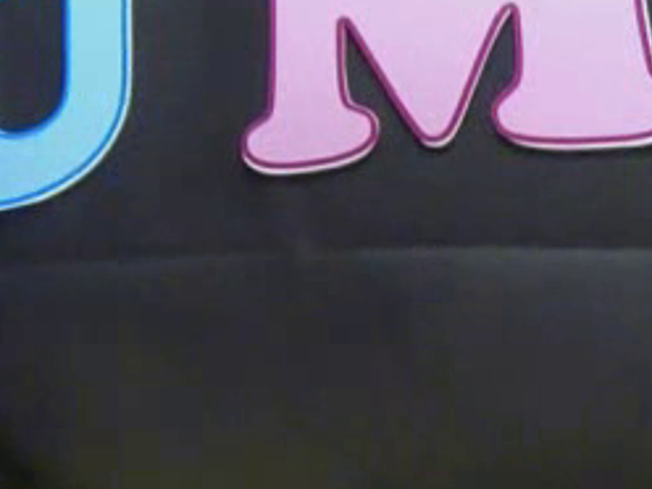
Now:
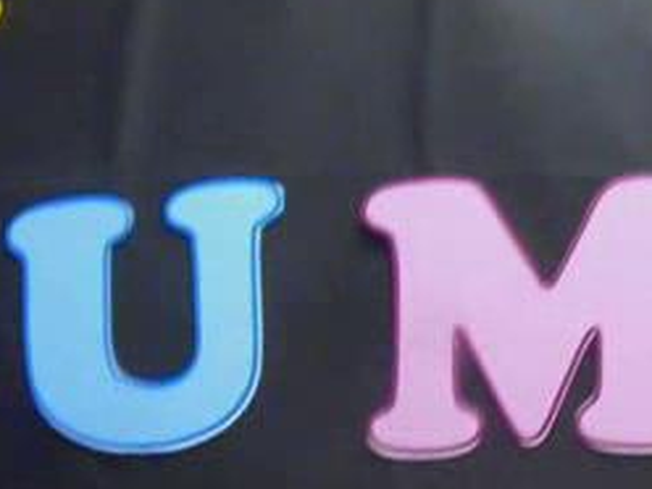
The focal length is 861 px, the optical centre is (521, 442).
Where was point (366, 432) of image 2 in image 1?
[243, 148]
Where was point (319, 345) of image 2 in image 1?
[192, 63]
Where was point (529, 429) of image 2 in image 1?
[434, 127]
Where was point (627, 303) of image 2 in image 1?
out of view
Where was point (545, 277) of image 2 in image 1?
out of view
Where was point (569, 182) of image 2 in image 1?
out of view
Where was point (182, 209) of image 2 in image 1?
out of view
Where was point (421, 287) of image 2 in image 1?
out of view
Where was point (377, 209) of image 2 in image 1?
out of view
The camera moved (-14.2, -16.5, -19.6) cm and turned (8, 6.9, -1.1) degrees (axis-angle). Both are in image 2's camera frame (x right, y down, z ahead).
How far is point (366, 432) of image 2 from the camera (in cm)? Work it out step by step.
Same point in image 1: (243, 148)
Lens distortion: too large to triangulate
Depth ≈ 82.4 cm
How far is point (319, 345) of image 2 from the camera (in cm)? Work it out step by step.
Same point in image 1: (192, 63)
Lens distortion: too large to triangulate
Depth ≈ 81.3 cm
